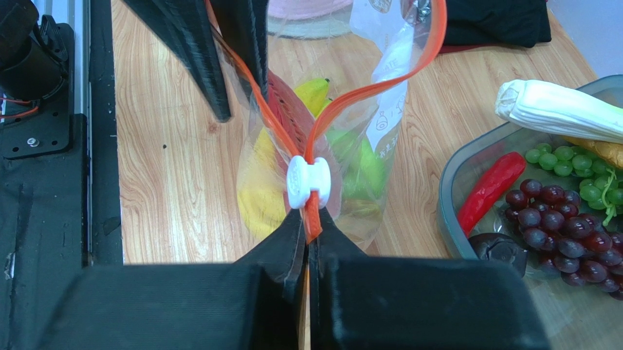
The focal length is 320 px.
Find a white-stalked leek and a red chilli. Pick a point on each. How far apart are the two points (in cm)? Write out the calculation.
White-stalked leek: pixel (555, 110), depth ~ 29.5 cm
Red chilli: pixel (489, 190), depth ~ 36.9 cm
Gap in the image plane ~ 8.3 cm
Depth gap = 36.9 - 29.5 = 7.4 cm
Total distance = sqrt(gap in the image plane**2 + depth gap**2) = sqrt(8.3**2 + 7.4**2) = 11.1 cm
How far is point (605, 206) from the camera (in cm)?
36.3
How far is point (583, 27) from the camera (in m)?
0.489
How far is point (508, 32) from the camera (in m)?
0.469
